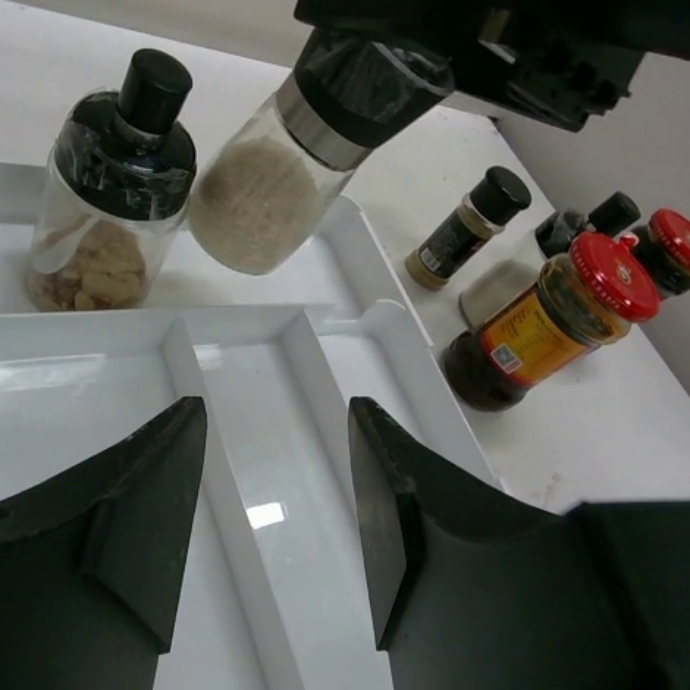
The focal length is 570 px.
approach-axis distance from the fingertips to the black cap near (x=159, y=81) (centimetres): 13.4
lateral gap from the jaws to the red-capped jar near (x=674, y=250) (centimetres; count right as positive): 29.7
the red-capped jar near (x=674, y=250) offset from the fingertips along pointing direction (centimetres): 25.0
